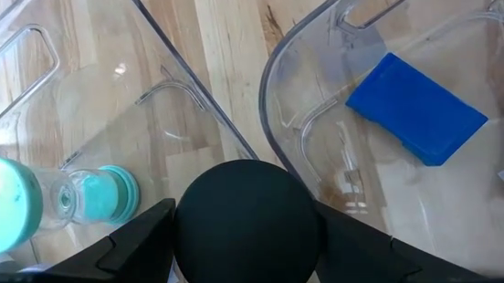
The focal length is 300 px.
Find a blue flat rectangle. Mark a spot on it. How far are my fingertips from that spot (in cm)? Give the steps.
Where the fingertips would meet: at (242, 218), depth ~ 11.0 cm
Blue flat rectangle: at (418, 109), depth ~ 16.7 cm
Forward = object depth - fingertip depth = 16.7 - 11.0 = 5.7 cm
Right of the fingertips ~ 10.6 cm
Down from the fingertips ~ -5.2 cm
Total distance = sqrt(forward**2 + right**2 + down**2) = sqrt(5.7**2 + 10.6**2 + (-5.2)**2) = 13.1 cm
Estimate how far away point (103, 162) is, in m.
0.238
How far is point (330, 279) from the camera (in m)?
0.086
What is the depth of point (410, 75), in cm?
16.8
